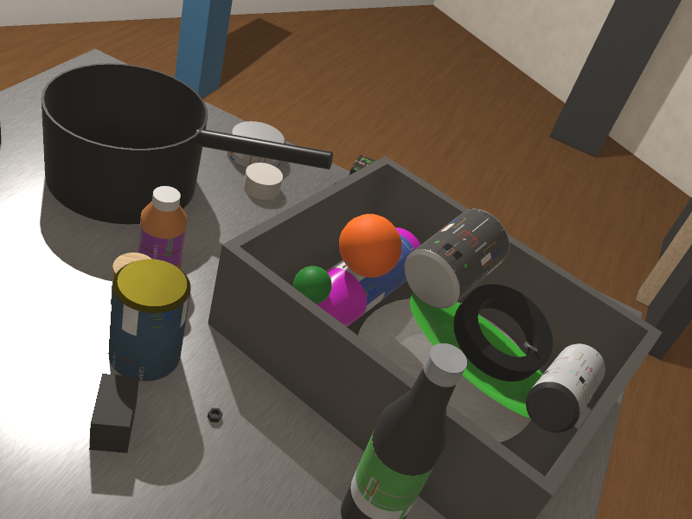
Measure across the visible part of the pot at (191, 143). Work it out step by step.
Actual size ≈ 29.3 cm
Endpoints: (43, 143), (286, 143)
Size in the image = 286 − 43 = 243 px
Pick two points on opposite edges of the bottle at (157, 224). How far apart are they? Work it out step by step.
Actual size ≈ 4.9 cm
Endpoints: (140, 222), (185, 229)
Size in the image = √((185 − 140)² + (229 − 222)²) = 46 px
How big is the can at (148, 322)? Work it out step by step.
Actual size ≈ 12.6 cm
Endpoints: (144, 381), (153, 259)
Size in the image = √((153 − 144)² + (381 − 259)²) = 122 px
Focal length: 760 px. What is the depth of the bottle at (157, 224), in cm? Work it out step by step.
Distance from the camera = focal length × actual size / size in the image = 760 × 4.9 / 46 = 81.0 cm
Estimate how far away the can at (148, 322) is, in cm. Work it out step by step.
Distance from the camera = focal length × actual size / size in the image = 760 × 12.6 / 122 = 78.5 cm
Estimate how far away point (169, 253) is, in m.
0.880
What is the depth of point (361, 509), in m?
0.688
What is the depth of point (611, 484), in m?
1.909
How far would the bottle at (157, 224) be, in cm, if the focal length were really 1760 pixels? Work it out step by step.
Distance from the camera = focal length × actual size / size in the image = 1760 × 4.9 / 46 = 187.5 cm
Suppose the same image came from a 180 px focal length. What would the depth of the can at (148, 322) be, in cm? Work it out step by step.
Distance from the camera = focal length × actual size / size in the image = 180 × 12.6 / 122 = 18.6 cm
